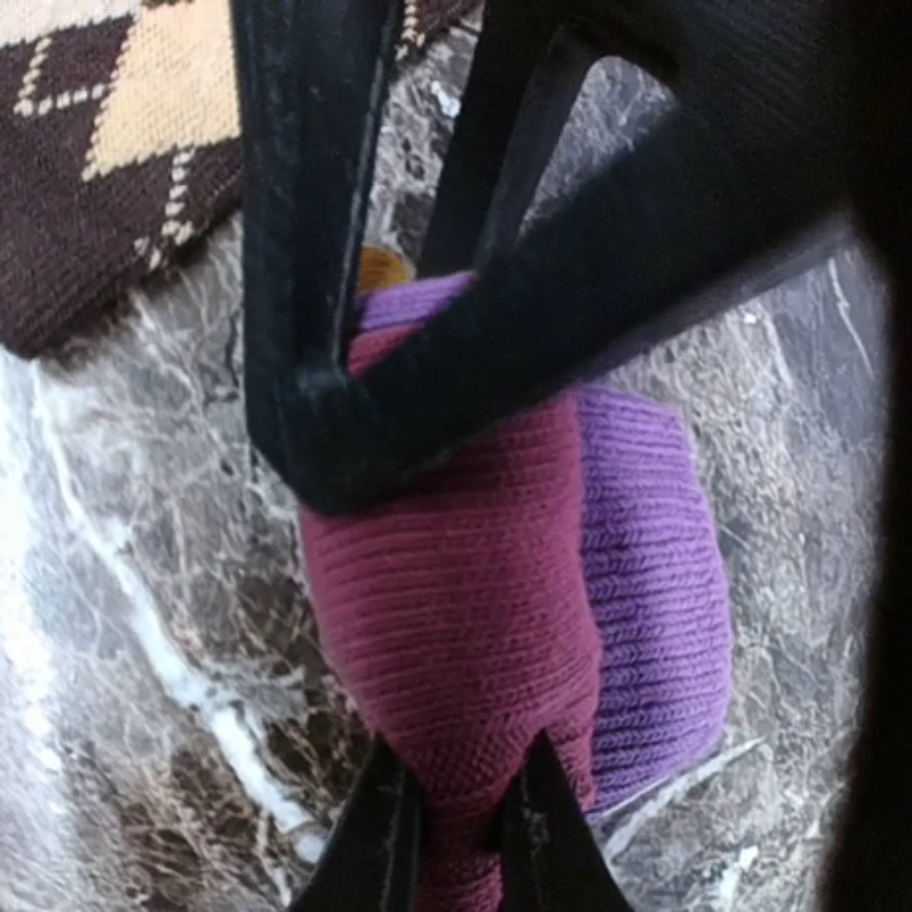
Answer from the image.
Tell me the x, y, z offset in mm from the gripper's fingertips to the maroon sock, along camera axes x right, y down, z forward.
0, -18, -12

